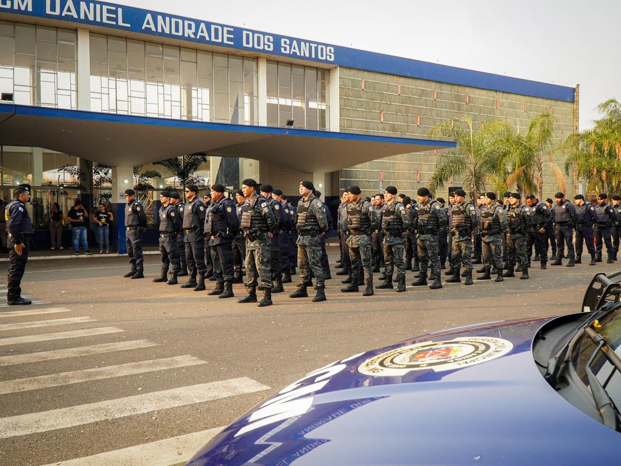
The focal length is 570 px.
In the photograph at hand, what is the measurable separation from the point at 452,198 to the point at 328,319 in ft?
20.3

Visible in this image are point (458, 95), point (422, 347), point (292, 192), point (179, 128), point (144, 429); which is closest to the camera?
point (422, 347)

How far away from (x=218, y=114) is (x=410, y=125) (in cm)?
1133

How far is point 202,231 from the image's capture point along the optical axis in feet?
39.4

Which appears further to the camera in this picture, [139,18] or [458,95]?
[458,95]

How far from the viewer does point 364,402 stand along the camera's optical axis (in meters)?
1.96

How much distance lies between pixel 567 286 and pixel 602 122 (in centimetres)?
2785

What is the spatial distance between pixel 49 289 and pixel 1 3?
13.4m

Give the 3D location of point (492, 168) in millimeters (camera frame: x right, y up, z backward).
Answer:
(9307, 3306, -29014)

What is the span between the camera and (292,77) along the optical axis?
27.0 m

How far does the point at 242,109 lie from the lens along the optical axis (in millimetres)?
25526

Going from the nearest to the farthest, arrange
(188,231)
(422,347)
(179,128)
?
(422,347), (188,231), (179,128)

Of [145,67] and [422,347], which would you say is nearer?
[422,347]

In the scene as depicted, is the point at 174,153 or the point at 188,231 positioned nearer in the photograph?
the point at 188,231

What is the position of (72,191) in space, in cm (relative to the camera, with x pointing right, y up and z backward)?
(-1011, 178, -2437)

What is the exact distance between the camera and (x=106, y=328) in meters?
7.72

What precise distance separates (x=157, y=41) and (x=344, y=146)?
8813 mm

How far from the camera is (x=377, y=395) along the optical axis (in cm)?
200

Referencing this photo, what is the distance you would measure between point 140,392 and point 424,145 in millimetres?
20658

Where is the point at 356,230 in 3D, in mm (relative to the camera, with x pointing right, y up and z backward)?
(874, 56, -10885)

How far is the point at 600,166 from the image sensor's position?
3290 centimetres

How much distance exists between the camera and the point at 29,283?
12.7 meters

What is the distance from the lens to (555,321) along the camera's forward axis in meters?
2.71
